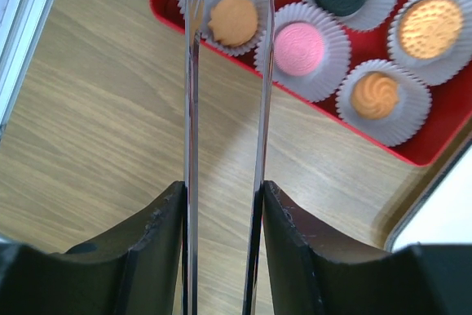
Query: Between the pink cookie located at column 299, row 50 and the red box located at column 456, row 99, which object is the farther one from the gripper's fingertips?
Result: The red box
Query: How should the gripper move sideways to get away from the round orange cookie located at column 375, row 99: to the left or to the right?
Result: Left
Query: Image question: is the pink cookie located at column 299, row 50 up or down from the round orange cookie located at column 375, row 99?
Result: Up
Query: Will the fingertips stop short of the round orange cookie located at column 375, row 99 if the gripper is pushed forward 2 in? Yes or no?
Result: Yes
